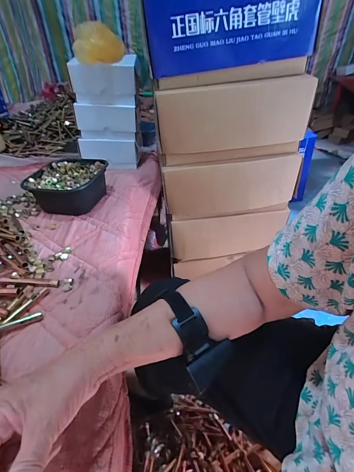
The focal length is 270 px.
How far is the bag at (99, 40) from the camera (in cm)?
74.4
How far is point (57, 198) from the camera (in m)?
0.631
